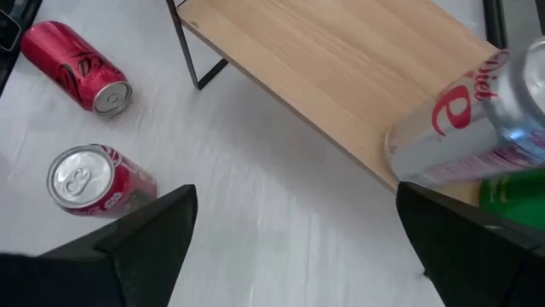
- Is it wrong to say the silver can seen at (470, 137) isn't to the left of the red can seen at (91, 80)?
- no
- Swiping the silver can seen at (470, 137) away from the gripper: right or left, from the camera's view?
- right
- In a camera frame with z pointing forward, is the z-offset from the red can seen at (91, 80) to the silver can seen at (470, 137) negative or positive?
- negative
